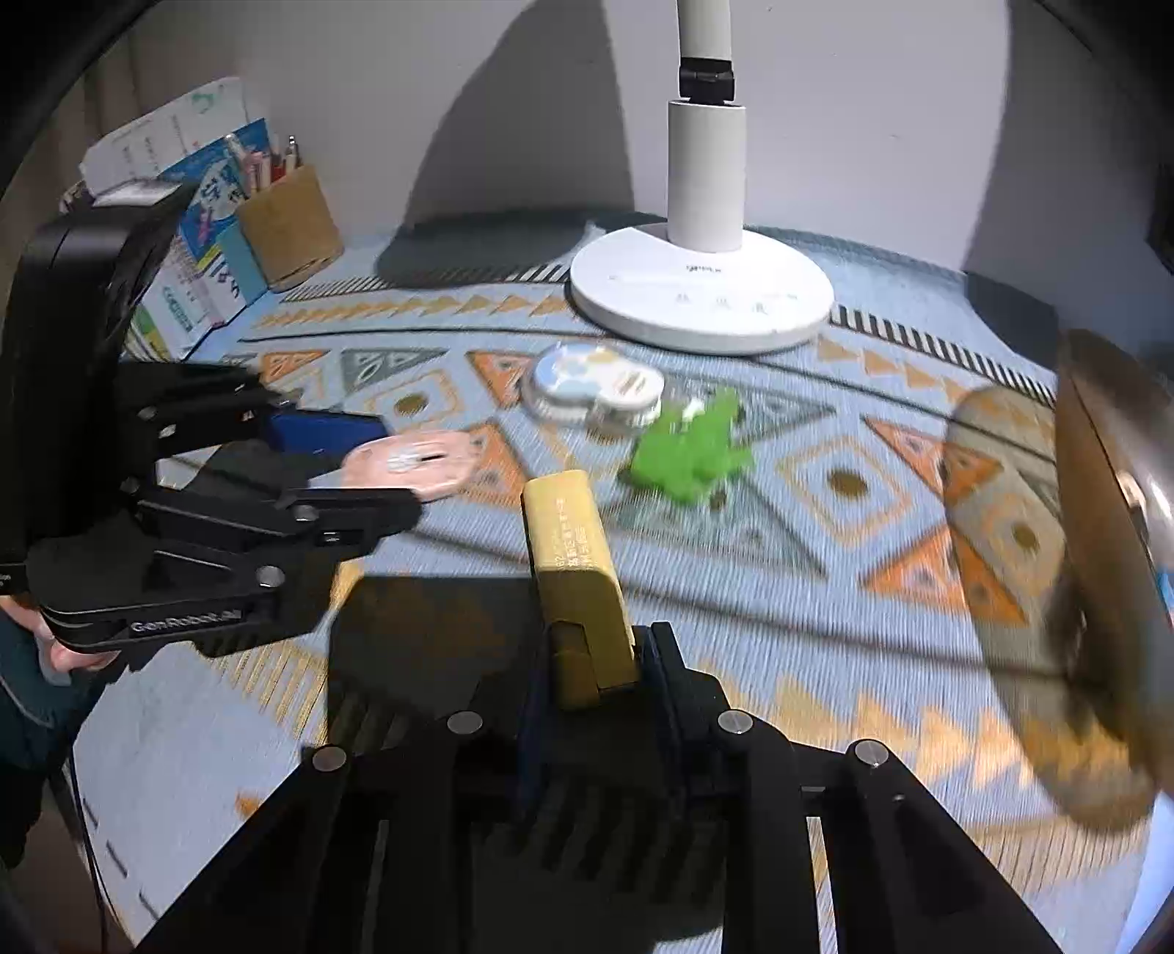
**Question:** If the image were mirrored left to right before planning, on which side, right or left, would the wooden pen holder at (287, 223) appear?
**Answer:** Right.

**Question:** Which of the white desk lamp at (698, 282) or the translucent green figurine at (679, 459) sits with a smaller gap to the image's upper border?
**Answer:** The white desk lamp.

**Question:** Using the usual image convention with the origin at the top-left corner, which has a smaller row index: the translucent green figurine at (679, 459) or the white desk lamp at (698, 282)?
**Answer:** The white desk lamp.

